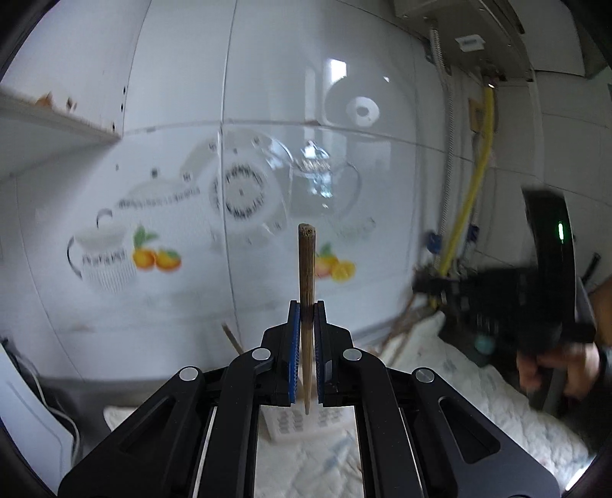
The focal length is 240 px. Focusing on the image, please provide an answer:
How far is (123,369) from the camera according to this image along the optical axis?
254mm

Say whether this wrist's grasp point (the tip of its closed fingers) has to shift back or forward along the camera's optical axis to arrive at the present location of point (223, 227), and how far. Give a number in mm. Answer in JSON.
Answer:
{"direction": "forward", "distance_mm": 143}

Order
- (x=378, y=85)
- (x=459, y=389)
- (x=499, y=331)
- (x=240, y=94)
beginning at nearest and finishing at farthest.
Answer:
(x=499, y=331) → (x=240, y=94) → (x=378, y=85) → (x=459, y=389)

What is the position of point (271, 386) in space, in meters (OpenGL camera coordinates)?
(-0.012, -0.046, -0.068)

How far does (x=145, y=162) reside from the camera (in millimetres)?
208

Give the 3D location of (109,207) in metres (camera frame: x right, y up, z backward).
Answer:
(-0.233, 0.047, -0.201)

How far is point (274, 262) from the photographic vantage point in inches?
12.52

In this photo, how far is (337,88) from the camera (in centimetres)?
27.7

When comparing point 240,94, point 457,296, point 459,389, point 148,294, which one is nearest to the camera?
point 457,296

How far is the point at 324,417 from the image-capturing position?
0.287 meters

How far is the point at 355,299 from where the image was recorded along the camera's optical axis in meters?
0.407

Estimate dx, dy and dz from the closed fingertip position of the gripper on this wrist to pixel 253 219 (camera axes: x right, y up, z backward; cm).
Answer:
(-6.8, 7.0, -15.7)

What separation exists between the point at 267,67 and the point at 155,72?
0.143 meters

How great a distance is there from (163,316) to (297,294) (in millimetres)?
200

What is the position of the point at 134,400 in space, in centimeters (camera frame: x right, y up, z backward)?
(-29.5, -25.9, -25.2)

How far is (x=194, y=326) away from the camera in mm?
293

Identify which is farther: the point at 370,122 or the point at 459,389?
the point at 459,389

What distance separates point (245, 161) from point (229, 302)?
18.6cm

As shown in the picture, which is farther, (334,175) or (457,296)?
(334,175)

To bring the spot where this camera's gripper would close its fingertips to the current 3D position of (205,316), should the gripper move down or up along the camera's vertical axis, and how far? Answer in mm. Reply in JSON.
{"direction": "down", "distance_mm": 62}

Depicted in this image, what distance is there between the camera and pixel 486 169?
496mm

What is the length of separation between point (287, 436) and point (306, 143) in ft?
1.445

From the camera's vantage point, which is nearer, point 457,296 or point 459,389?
point 457,296

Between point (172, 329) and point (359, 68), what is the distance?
475mm

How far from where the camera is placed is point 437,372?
0.431 metres

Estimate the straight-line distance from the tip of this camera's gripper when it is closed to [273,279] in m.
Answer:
0.200

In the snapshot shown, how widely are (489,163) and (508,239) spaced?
0.694 ft
